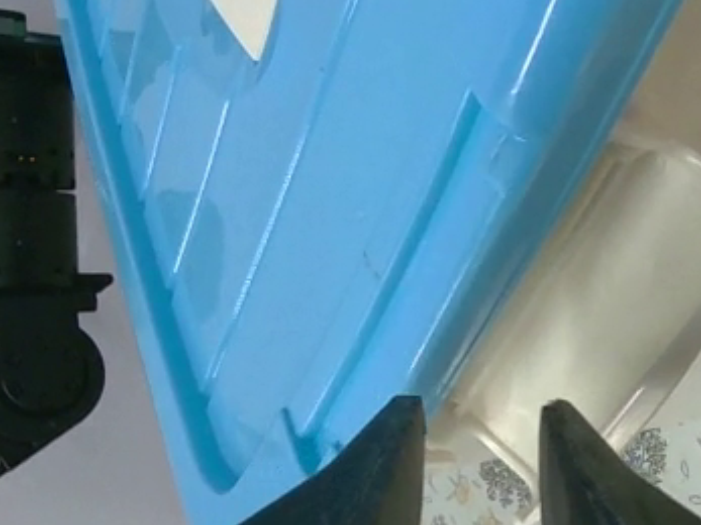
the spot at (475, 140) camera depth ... 0.132 meters
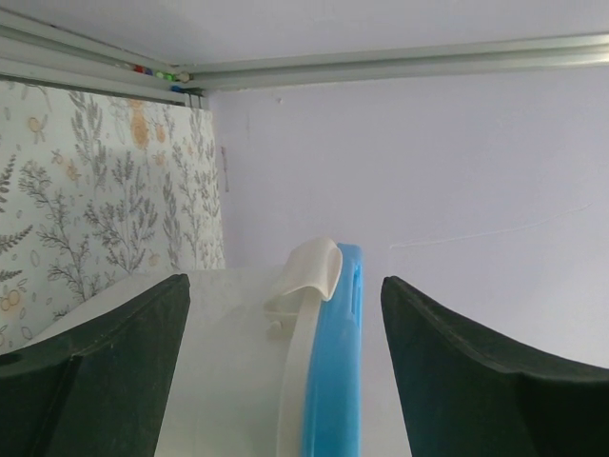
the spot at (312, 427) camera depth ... 0.153 meters
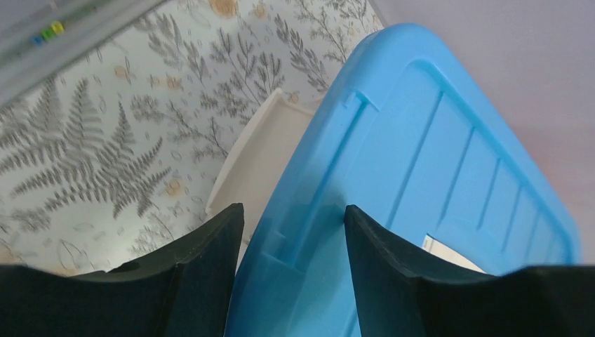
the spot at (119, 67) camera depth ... 0.254 meters
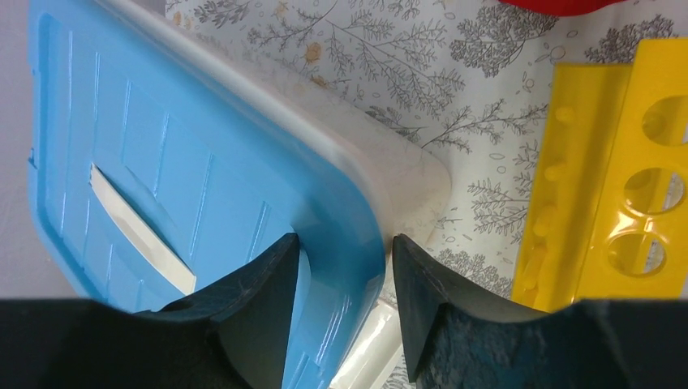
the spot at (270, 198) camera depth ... 0.146 meters
